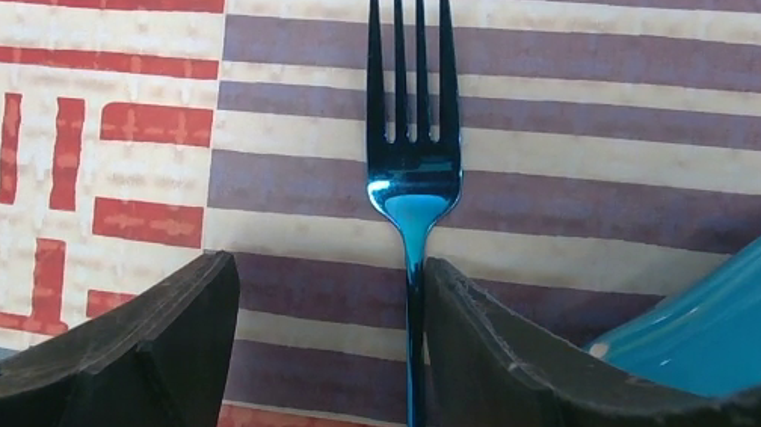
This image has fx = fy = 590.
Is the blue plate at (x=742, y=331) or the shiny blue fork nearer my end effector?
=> shiny blue fork
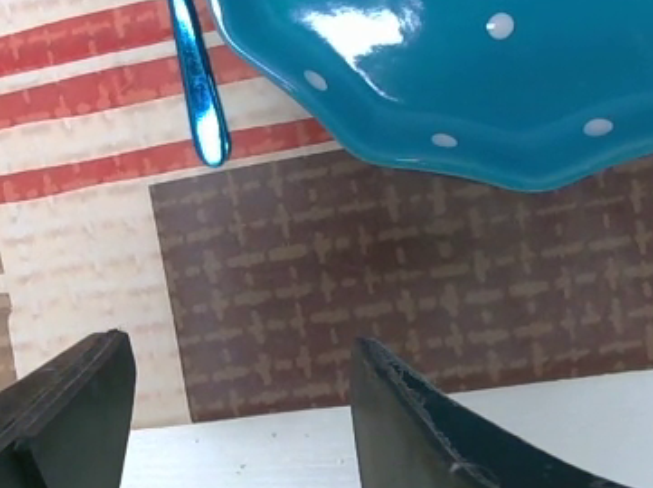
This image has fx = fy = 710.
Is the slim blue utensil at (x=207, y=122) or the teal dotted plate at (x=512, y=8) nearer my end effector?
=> slim blue utensil
